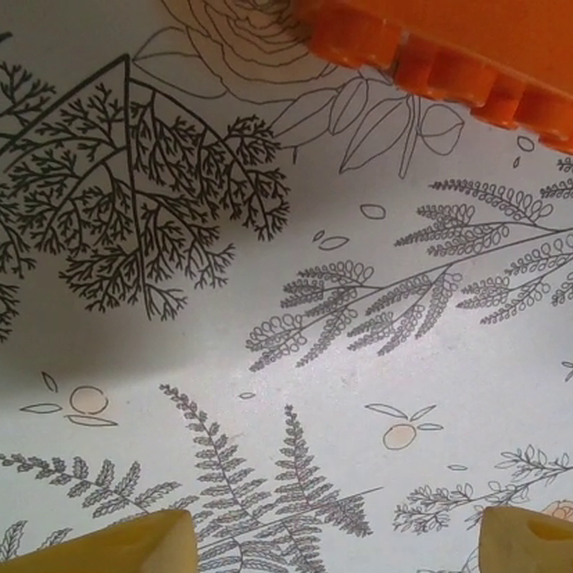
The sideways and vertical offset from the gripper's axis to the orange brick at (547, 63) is 2.9 centimeters to the right and 7.3 centimeters up.
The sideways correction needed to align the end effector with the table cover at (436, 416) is 2.5 centimeters to the right.
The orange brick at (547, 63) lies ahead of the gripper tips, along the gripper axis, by 1.5 centimeters.
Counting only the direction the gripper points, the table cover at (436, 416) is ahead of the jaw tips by 4.5 centimeters.
